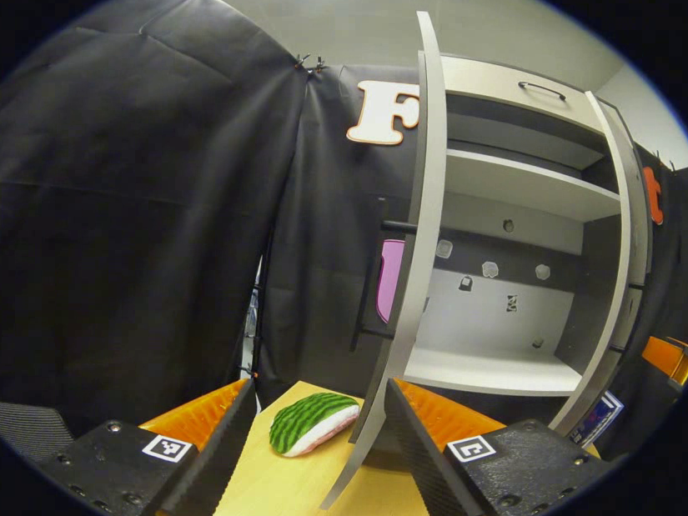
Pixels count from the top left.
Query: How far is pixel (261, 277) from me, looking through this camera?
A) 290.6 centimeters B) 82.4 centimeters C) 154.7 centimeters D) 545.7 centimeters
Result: B
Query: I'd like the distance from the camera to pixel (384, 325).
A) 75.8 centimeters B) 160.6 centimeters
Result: A
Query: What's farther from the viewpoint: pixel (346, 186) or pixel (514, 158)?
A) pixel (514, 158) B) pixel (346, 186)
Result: B
